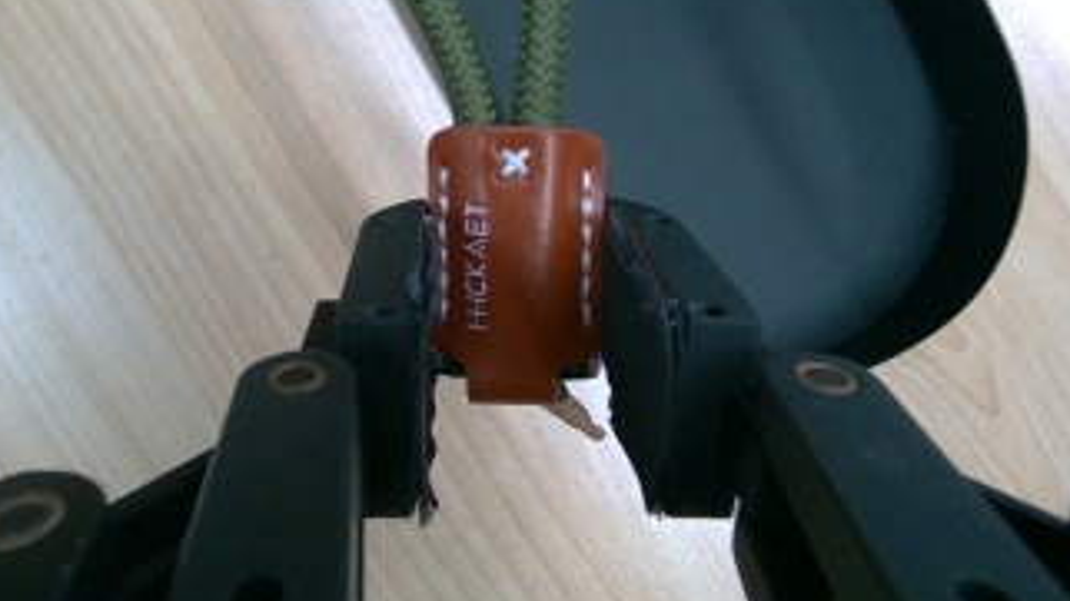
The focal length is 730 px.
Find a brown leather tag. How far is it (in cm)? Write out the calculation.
Pixel: (516, 177)
Opposite edges: (516, 127), (516, 400)
Size in the image = 400 - 127 = 273 px
Real size ≈ 3.5 cm
Depth = focal length * real size / size in the image = 730 * 3.5 / 273 = 9.4 cm
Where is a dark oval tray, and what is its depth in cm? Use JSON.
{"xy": [795, 94], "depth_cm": 25.0}
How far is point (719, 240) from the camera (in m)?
0.25
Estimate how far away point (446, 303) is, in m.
0.09
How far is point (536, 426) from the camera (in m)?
0.24
